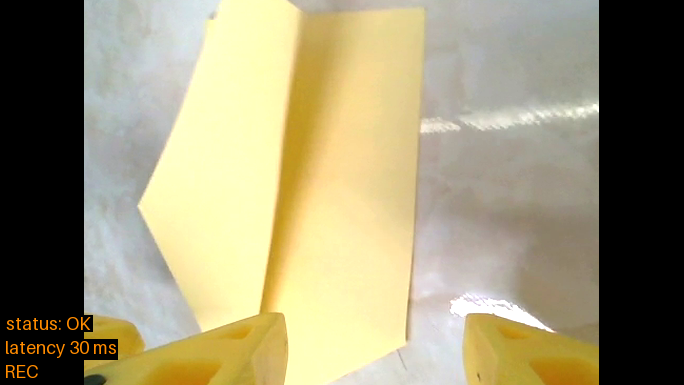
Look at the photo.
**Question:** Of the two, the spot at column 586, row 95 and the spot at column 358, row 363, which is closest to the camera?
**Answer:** the spot at column 586, row 95

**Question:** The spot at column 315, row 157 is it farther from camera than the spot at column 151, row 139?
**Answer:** no

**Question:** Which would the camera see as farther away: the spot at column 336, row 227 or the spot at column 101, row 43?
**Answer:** the spot at column 101, row 43

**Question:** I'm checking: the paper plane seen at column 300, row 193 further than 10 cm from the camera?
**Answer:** yes

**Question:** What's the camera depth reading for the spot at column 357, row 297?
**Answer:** 13.6 cm

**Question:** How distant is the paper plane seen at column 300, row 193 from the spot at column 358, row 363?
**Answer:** 6.2 cm

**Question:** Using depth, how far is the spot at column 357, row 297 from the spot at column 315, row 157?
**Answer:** 4.7 cm

